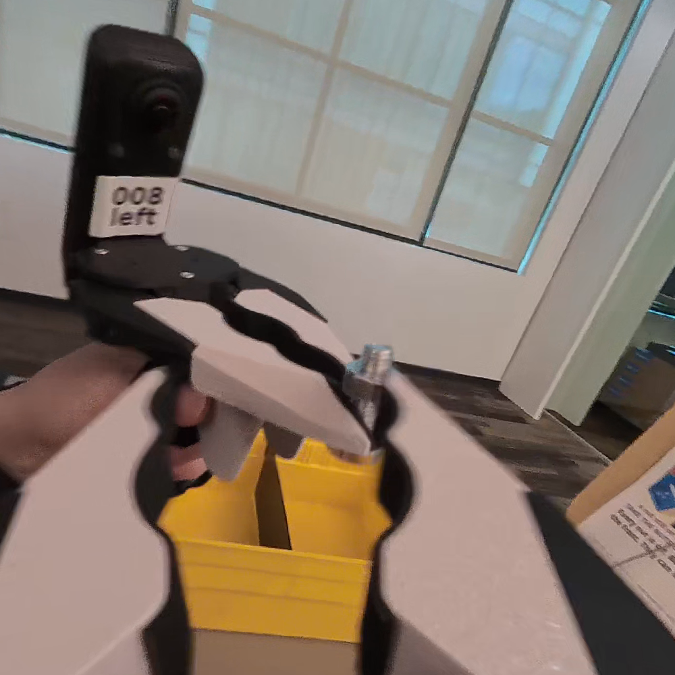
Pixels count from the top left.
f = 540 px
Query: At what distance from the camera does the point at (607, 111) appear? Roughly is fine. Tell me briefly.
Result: Roughly 3.3 m.
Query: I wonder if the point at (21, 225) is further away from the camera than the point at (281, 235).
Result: no
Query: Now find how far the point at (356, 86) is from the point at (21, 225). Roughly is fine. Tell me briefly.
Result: Roughly 1.8 m.
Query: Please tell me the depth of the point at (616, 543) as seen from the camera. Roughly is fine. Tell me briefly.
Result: About 0.4 m from the camera.
